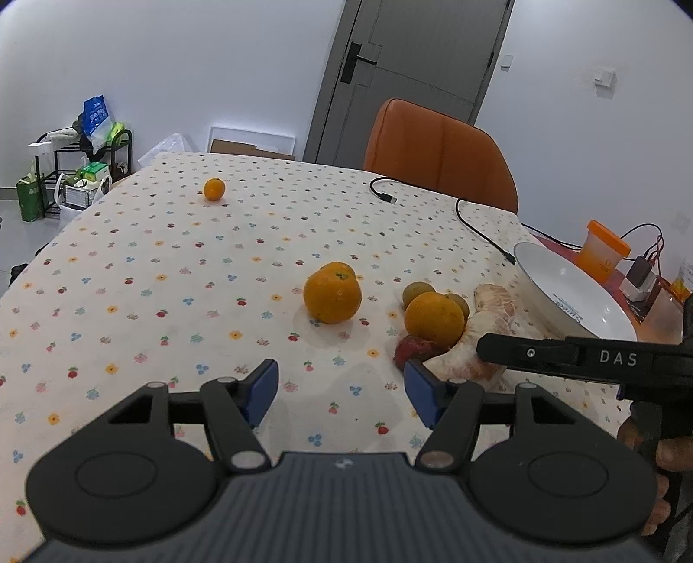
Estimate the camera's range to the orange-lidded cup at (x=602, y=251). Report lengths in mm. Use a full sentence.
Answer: The estimated depth of the orange-lidded cup at (x=602, y=251) from the camera is 421 mm.
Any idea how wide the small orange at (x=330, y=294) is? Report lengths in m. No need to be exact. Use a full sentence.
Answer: In reality, the small orange at (x=330, y=294) is 0.04 m wide.
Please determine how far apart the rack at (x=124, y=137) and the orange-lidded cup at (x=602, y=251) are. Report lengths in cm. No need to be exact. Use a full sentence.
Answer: The rack at (x=124, y=137) and the orange-lidded cup at (x=602, y=251) sit about 192 cm from each other.
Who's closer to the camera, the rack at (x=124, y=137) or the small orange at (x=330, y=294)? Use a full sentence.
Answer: Of the rack at (x=124, y=137) and the small orange at (x=330, y=294), the shallower in depth is the small orange.
